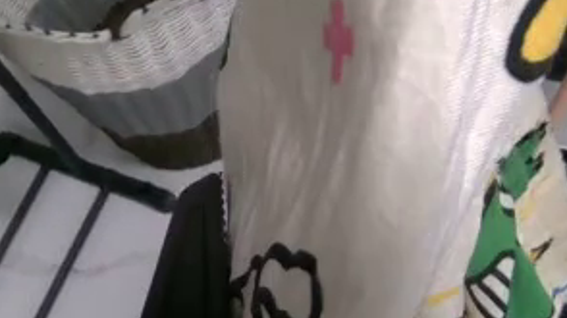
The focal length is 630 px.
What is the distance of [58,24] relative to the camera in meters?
1.061

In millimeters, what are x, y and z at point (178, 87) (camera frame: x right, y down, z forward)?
(-158, -105, 930)

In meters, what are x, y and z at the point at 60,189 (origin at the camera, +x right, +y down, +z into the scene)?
(-0.441, 0.060, 1.191)

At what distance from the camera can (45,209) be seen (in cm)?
117.5

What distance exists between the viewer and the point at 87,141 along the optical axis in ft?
4.024

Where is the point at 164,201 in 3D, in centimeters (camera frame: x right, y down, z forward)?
(-22.0, 7.9, 114.1)

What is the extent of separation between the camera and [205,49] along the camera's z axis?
89.7 cm

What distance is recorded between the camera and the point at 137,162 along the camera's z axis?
1.203m

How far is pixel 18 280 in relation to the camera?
1.111 meters

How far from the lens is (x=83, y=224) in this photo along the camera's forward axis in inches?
45.38

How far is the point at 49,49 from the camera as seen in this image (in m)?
0.807

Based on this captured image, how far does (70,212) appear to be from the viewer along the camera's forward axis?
1170mm
